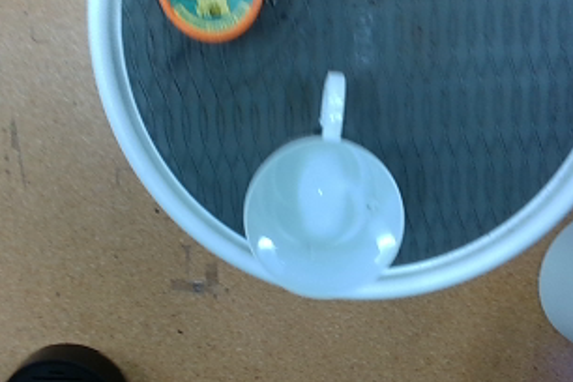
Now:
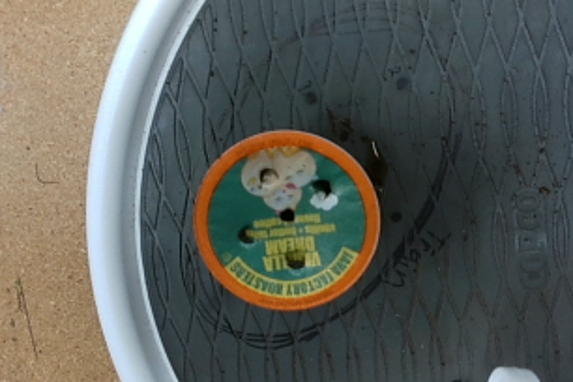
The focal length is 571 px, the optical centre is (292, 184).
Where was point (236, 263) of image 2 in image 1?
[179, 7]
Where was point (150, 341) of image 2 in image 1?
[124, 90]
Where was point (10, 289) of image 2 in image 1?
[6, 129]
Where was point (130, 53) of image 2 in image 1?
out of view
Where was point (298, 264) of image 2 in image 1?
[216, 13]
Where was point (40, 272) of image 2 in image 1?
[31, 116]
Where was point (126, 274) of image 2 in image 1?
[110, 41]
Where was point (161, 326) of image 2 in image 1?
[132, 82]
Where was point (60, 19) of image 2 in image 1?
out of view
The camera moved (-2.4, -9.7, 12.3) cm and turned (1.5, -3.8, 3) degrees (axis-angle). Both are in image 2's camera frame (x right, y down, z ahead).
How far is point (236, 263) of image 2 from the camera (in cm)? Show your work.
In image 1: (179, 7)
Lens distortion: small
Corrected for the turn = (179, 7) rotated by (-1.5, 3.8, -3) degrees = (210, 30)
Parallax in y = 30 - 263 = -233 px
Pixels from centre = 30 - 184 = -154 px
Depth = (focal length * move down - pixels from centre * move ahead) / parallax = (571 * (-9.7) - (-154) * 12.3) / (-233) = (-5538.7 - (-1894.2)) / (-233) = -3644.5 / (-233) = 15.6 cm
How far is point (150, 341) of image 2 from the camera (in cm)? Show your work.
In image 1: (124, 90)
Lens distortion: small
Corrected for the turn = (124, 90) rotated by (-1.5, 3.8, -3) degrees = (161, 115)
Parallax in y = 115 - 341 = -226 px
Pixels from centre = 115 - 184 = -69 px
Depth = (focal length * move down - pixels from centre * move ahead) / parallax = (571 * (-9.7) - (-69) * 12.3) / (-226) = (-5538.7 - (-848.7)) / (-226) = -4690 / (-226) = 20.8 cm
